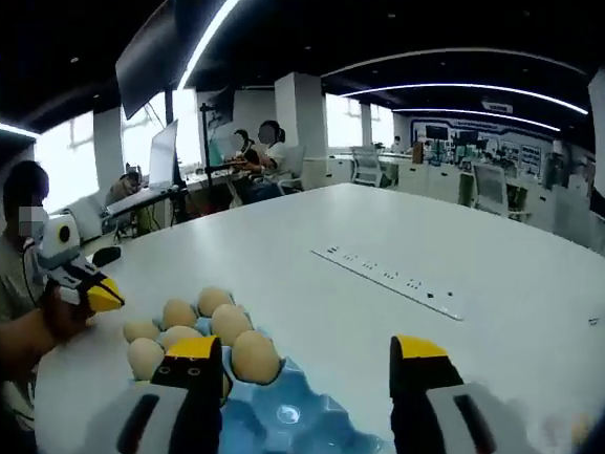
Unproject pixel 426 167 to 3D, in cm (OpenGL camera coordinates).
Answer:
(137.3, 68.3, -212.9)

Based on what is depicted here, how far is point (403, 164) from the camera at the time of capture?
7.795ft

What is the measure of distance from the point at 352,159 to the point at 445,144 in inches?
125.33

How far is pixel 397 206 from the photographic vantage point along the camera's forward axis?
0.670 m

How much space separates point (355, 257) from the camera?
37.5 cm

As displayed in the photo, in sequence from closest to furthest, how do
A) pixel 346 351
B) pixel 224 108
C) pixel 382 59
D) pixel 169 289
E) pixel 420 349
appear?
1. pixel 420 349
2. pixel 346 351
3. pixel 169 289
4. pixel 224 108
5. pixel 382 59

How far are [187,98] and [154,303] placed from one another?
15.403ft

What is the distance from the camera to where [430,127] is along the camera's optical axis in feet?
14.279

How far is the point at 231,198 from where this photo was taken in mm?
2150

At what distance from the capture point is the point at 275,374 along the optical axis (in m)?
0.143

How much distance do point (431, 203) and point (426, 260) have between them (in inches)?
16.99

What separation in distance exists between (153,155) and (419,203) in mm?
1085

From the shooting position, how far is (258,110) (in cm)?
428.6

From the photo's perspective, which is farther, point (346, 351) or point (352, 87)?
point (352, 87)

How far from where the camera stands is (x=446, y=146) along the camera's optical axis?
4.223 metres

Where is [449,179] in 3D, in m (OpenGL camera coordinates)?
(1.544, 0.518, -1.928)

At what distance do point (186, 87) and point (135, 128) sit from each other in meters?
1.298

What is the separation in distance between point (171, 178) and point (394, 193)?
0.839m

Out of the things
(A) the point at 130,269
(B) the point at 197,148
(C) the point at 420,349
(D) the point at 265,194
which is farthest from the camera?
(B) the point at 197,148

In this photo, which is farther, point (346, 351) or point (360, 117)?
point (360, 117)

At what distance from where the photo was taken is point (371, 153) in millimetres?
2627

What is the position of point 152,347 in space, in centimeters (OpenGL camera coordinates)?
(-13.4, -10.4, -14.0)

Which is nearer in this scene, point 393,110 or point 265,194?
point 265,194
